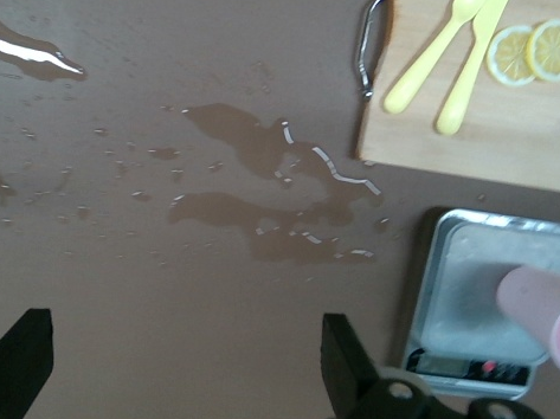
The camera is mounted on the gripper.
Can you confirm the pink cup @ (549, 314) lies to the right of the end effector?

yes

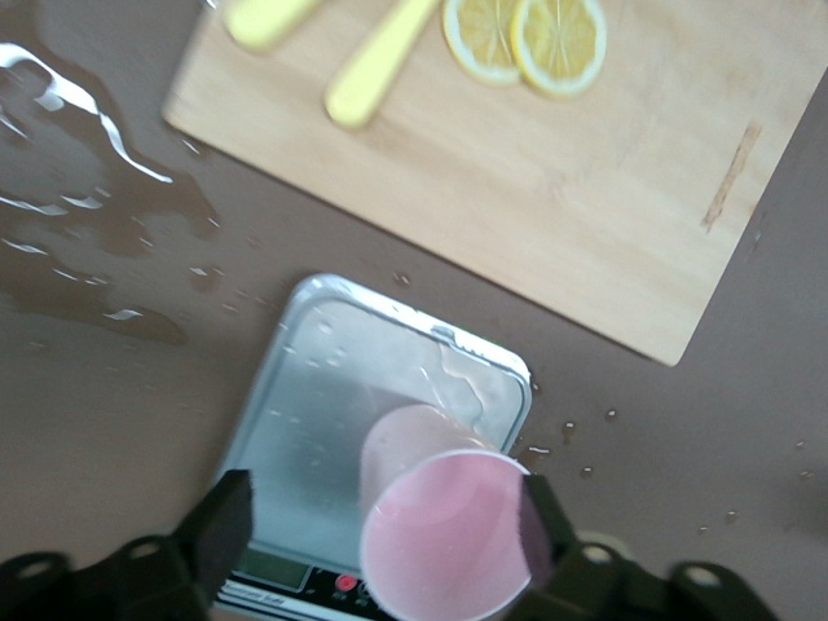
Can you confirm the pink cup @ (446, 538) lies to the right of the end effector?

yes

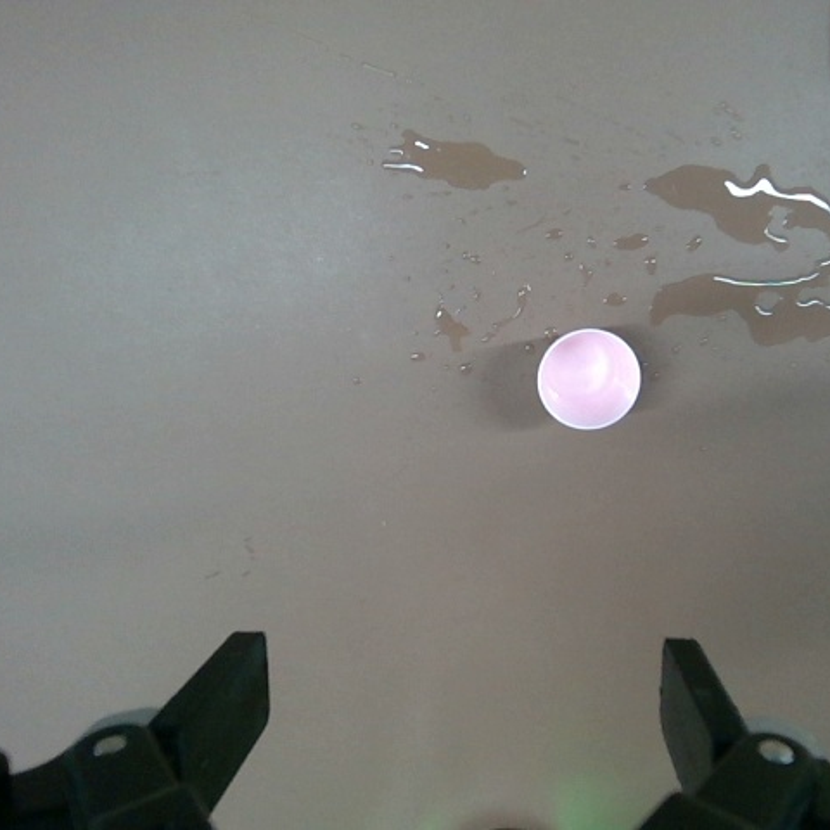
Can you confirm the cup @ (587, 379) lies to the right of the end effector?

yes

